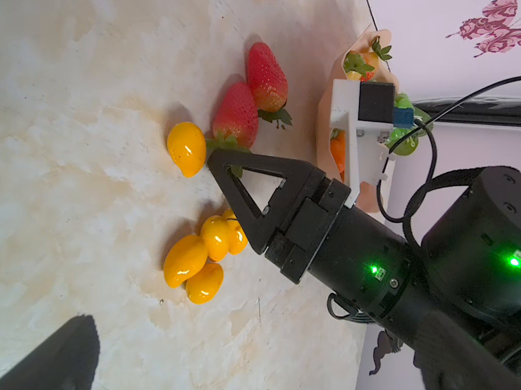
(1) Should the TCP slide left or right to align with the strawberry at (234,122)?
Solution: left
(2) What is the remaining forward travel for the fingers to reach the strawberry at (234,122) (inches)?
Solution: 7.3
